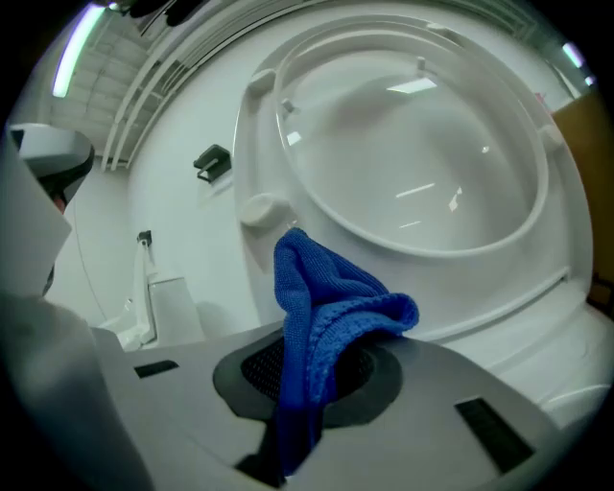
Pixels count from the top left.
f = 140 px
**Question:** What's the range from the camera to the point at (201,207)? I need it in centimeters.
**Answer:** 67.7 cm

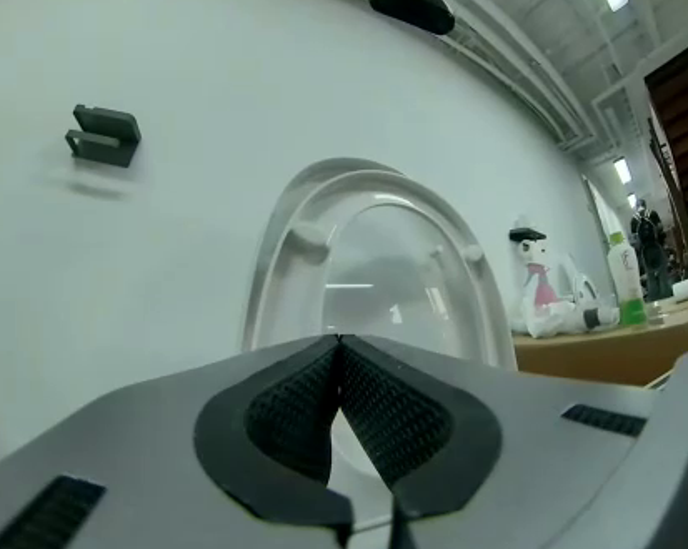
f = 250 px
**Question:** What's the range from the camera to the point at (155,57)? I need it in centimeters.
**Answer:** 51.9 cm

